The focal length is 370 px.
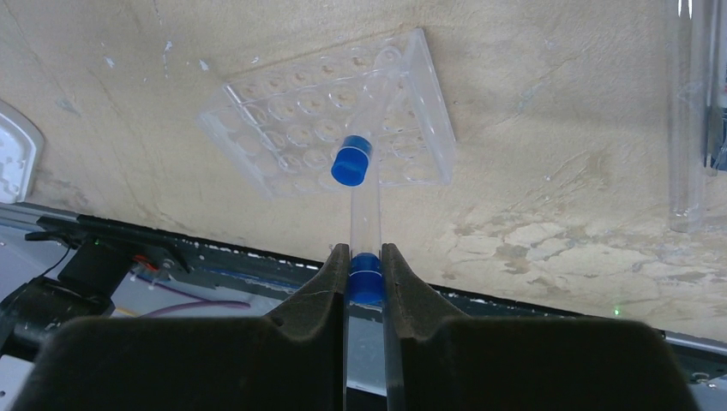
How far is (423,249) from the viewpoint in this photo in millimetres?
335

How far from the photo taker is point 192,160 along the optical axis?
0.308 meters

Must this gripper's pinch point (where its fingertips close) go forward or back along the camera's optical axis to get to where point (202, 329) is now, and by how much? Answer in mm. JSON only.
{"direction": "back", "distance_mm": 116}

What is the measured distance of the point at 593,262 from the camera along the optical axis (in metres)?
0.291

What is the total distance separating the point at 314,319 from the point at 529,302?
346mm

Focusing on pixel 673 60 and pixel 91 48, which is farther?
pixel 91 48

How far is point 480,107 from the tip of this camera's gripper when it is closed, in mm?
109

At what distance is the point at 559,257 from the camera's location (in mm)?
296

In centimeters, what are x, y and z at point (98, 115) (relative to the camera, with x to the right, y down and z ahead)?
(-21.3, -7.6, 28.9)

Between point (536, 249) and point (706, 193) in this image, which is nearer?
point (706, 193)

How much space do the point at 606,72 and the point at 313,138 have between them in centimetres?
17.0

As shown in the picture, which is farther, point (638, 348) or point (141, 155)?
point (141, 155)

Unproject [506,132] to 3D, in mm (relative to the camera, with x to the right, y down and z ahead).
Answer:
(78, -46, 213)

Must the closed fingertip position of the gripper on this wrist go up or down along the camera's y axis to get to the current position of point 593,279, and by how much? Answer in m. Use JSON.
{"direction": "down", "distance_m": 0.042}

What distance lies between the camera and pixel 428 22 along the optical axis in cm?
17.3

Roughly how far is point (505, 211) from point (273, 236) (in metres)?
0.229

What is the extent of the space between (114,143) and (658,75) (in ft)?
1.248

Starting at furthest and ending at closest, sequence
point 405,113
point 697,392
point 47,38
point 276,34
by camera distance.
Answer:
1. point 697,392
2. point 47,38
3. point 405,113
4. point 276,34

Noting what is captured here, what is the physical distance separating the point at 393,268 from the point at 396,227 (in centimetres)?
20.6

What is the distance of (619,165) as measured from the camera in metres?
0.212

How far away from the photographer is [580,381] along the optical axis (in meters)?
0.031

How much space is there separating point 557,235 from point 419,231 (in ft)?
0.344

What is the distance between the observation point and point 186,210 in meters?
0.382

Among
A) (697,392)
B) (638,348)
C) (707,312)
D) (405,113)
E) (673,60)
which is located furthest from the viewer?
(697,392)

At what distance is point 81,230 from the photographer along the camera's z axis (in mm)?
470

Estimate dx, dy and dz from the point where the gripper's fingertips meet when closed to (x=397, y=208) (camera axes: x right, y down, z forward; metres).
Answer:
(0.023, -0.018, 0.145)

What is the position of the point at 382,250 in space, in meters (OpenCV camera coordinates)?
(0.004, 0.014, 0.133)
